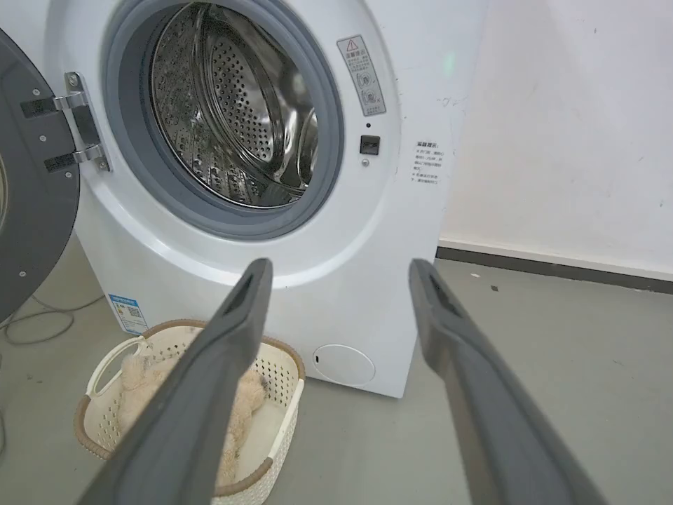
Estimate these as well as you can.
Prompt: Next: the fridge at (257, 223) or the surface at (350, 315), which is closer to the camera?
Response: This photo doesn't show any fridge.

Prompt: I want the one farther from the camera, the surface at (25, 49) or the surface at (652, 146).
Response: The surface at (652, 146) lies farther out.

